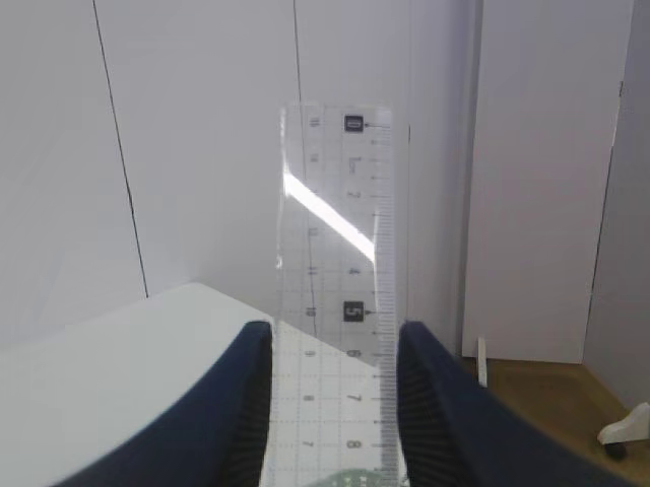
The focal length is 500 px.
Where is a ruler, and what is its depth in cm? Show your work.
Location: (332, 436)
Opposite edges: (280, 295), (395, 295)
Size in pixels = 395 - 280 = 115 px
Physical size ≈ 2.9 cm
Depth = focal length × physical size / size in pixels = 500 × 2.9 / 115 = 12.6 cm
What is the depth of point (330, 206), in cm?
13.2
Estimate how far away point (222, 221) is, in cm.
101.5
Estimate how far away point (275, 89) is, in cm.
104.2
